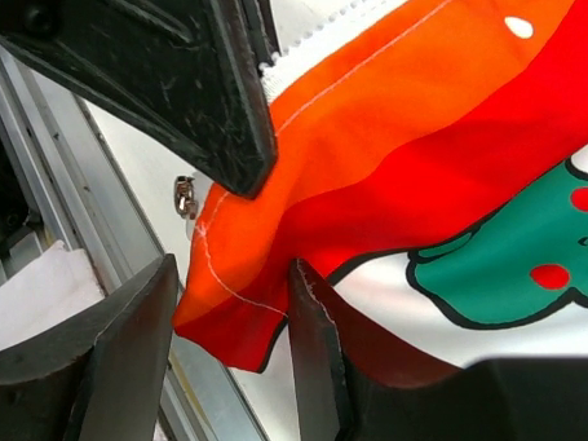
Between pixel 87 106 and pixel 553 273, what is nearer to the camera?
pixel 553 273

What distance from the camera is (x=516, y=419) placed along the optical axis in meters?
0.03

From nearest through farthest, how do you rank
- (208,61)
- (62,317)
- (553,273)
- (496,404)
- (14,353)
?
(496,404) → (14,353) → (208,61) → (553,273) → (62,317)

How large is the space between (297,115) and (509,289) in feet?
0.49

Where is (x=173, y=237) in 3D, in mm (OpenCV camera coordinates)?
(-68, 9, 280)

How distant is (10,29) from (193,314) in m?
0.09

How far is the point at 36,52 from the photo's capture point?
120 mm

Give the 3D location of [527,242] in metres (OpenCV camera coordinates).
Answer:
(0.102, 0.010, 0.230)

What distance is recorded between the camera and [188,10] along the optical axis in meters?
0.11

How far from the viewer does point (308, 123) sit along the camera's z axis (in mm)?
118

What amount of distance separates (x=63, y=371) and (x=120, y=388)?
0.02 metres

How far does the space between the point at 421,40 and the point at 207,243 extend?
0.07 m

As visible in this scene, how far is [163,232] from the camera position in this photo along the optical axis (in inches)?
11.13

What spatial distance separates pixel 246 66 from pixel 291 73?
0.01m

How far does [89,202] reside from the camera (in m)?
0.31

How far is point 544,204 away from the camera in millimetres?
233

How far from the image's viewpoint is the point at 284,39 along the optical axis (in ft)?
1.01

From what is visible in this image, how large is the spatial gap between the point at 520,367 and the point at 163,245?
261 millimetres

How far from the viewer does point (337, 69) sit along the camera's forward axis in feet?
0.39

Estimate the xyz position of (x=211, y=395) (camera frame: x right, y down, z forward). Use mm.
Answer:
(-40, 84, 243)

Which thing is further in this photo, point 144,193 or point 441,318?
point 144,193

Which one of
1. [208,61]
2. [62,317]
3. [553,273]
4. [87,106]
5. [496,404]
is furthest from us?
[87,106]

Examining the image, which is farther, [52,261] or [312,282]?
[52,261]
